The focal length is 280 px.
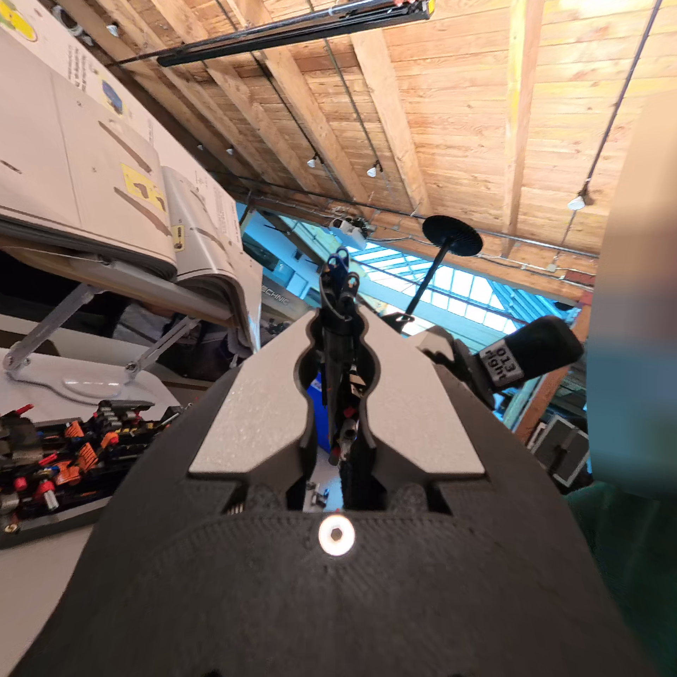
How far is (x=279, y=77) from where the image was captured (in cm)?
314.9

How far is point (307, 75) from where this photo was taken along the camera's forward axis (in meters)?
3.294

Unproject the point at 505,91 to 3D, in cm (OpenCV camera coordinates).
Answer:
(140.2, -206.9, 237.9)

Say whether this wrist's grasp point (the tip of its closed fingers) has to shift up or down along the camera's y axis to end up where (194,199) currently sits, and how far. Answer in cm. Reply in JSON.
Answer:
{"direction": "up", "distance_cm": 17.8}

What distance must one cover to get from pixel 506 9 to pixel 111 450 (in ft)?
10.345

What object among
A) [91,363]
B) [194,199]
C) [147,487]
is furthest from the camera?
[91,363]

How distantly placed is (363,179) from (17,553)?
5332 millimetres

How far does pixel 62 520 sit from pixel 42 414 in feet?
0.490

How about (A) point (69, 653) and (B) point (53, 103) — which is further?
(B) point (53, 103)

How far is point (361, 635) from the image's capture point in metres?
0.039

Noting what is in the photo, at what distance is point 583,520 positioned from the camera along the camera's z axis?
34.5cm

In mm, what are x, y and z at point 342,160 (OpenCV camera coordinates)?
(56, -2697, 4307)

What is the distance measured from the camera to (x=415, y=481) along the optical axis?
0.205 feet

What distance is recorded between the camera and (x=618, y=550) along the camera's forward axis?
29.8cm

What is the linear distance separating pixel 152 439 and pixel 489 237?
502.6 cm

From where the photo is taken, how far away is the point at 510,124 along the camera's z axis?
232.8cm

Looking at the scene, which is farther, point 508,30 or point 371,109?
point 371,109

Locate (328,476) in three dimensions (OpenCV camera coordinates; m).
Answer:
(-0.018, 0.244, 0.500)

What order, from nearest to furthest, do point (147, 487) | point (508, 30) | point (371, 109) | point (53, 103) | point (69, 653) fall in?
point (69, 653), point (147, 487), point (53, 103), point (508, 30), point (371, 109)

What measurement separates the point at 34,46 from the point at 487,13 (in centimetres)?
293.6

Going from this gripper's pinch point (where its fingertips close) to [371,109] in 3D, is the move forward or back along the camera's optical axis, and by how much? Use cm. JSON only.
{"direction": "forward", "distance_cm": 311.0}

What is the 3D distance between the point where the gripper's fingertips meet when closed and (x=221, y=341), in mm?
519

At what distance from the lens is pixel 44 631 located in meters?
0.043

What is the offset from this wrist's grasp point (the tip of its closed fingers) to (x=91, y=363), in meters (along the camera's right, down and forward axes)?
(-0.372, 0.052, 0.275)

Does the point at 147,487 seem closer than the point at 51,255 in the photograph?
Yes

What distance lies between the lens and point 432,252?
4.751m

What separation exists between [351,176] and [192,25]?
2.515 metres
